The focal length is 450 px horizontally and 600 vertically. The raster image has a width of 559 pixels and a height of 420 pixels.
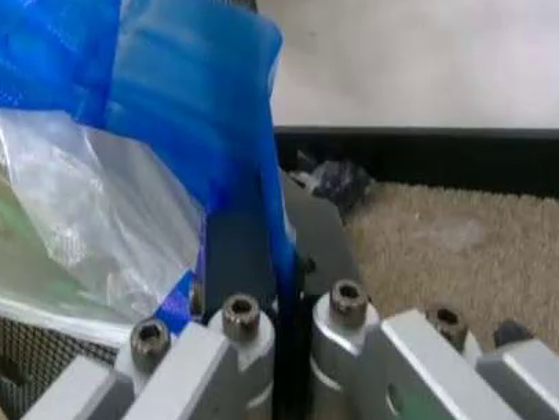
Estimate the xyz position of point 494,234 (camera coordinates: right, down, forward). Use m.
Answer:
(0.185, 0.016, 0.418)

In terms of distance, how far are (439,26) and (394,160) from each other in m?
0.12

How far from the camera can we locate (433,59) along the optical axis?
43.0cm

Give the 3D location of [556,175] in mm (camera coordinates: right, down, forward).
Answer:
(234, -23, 414)

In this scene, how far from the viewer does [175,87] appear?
11.2 cm

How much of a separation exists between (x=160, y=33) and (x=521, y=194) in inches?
16.07

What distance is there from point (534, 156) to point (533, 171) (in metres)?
0.01

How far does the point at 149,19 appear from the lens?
0.363ft

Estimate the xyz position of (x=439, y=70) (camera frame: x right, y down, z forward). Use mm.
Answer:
(146, -97, 432)

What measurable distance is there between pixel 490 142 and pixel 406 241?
0.10 m

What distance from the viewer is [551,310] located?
0.35 metres

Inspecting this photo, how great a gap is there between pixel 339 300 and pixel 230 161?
0.04 m

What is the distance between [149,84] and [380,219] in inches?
15.28

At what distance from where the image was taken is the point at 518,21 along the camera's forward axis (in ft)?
1.25

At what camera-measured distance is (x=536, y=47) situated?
38.4cm

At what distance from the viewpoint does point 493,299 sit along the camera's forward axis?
1.231 ft

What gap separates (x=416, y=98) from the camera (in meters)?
0.46

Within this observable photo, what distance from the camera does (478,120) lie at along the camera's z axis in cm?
43.5
